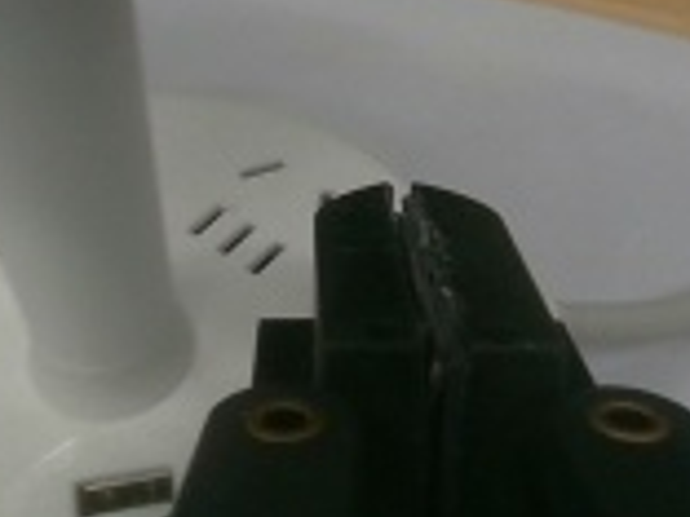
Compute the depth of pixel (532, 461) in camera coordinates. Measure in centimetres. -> 7.5
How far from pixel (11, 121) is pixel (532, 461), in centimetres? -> 6.0
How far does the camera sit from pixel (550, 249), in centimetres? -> 19.8
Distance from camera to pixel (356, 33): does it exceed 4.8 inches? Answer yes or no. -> Yes.
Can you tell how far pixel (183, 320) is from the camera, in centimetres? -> 13.9
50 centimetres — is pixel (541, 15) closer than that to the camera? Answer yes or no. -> Yes.
